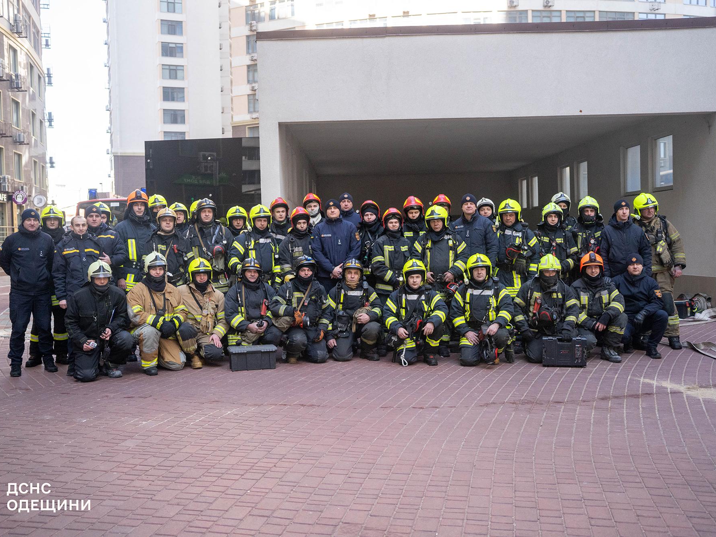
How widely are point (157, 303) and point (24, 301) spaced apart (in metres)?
1.71

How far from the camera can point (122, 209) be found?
16.4 m

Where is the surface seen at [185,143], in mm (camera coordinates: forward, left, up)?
(13334, 3713, 2703)

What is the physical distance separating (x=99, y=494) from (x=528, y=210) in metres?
21.4

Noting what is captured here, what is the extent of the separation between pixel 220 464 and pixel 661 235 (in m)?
8.12

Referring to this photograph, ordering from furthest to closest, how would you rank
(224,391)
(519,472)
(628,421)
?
(224,391)
(628,421)
(519,472)

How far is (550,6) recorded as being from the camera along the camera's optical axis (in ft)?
173

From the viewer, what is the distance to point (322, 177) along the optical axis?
2627 cm

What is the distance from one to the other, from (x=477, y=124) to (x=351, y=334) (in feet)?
22.9

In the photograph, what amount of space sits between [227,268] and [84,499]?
5.56 metres

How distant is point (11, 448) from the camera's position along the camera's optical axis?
5107mm

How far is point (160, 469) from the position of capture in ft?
15.3

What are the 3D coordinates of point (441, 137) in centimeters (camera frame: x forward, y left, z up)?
(1592, -212, 334)

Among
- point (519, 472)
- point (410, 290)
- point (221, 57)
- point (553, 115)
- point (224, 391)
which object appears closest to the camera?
point (519, 472)

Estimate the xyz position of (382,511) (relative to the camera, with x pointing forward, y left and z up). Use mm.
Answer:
(3945, -152, -1540)

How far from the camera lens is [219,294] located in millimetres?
8848

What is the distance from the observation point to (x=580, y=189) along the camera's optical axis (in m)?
18.3

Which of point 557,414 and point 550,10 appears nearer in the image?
point 557,414

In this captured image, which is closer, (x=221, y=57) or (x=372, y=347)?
(x=372, y=347)

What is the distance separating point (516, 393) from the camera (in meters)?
6.92

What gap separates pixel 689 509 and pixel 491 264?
17.6ft

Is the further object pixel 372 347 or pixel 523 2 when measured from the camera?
pixel 523 2

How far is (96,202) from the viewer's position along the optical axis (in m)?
9.25
